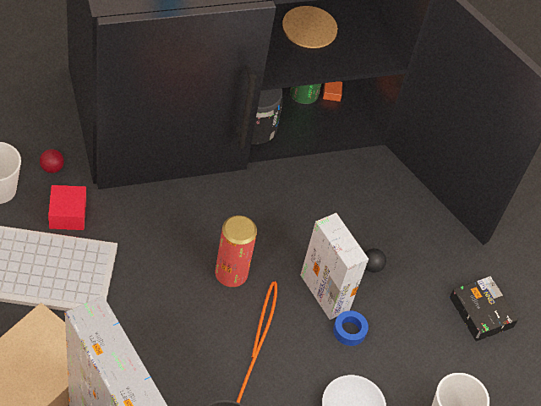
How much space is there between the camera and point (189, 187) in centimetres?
187.8

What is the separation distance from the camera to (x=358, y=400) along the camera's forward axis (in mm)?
1684

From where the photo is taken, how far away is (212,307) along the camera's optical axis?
68.89 inches

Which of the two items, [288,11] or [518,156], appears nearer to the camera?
[518,156]

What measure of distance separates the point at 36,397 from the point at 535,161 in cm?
98.9

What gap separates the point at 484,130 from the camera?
1739 mm

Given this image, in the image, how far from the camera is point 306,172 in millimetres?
1928

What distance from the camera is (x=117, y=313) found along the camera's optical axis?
1.723m

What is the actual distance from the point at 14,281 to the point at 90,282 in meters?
0.116

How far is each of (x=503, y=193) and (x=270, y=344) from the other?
1.458 feet

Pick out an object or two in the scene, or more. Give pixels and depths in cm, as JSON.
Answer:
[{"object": "ball", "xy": [51, 161], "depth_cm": 182.9}, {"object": "can", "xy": [235, 250], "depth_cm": 168.4}]

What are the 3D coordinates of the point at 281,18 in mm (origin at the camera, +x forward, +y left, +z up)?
(1853, -19, 309)

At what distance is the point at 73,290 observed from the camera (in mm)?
1717

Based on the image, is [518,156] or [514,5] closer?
[518,156]

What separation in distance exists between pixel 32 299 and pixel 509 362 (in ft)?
2.476

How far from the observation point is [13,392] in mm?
1560

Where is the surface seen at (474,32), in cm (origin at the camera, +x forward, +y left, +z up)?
(165.2, -30.4, 25.4)
